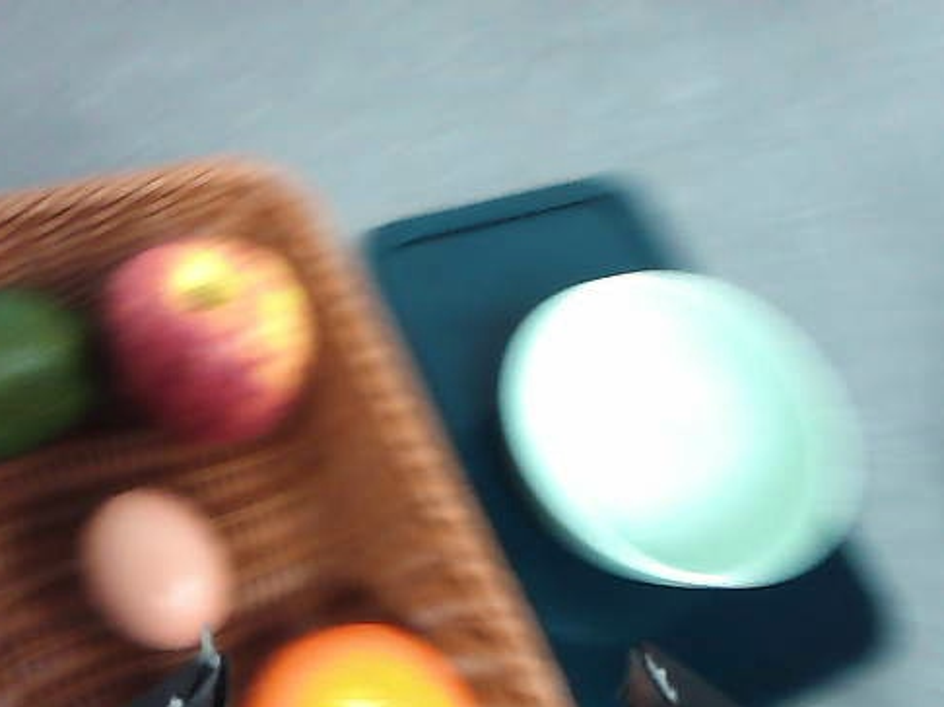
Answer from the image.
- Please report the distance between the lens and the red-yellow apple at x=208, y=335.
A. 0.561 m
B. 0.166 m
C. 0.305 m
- C. 0.305 m
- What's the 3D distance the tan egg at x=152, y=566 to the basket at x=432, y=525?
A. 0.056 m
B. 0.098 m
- B. 0.098 m
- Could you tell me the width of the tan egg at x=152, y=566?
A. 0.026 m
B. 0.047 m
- B. 0.047 m
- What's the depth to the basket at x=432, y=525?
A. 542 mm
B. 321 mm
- B. 321 mm
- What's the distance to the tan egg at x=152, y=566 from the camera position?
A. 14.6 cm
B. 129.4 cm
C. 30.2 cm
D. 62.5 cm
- C. 30.2 cm
